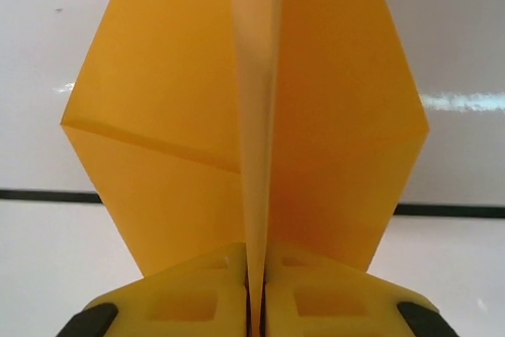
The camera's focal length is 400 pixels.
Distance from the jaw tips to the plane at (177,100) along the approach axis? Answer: 2.1 cm.
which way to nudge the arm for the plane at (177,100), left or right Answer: Left.
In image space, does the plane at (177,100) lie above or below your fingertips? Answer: Above.
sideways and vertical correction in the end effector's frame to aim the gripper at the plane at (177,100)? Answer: 1.9 cm to the left, then 3.2 cm up.
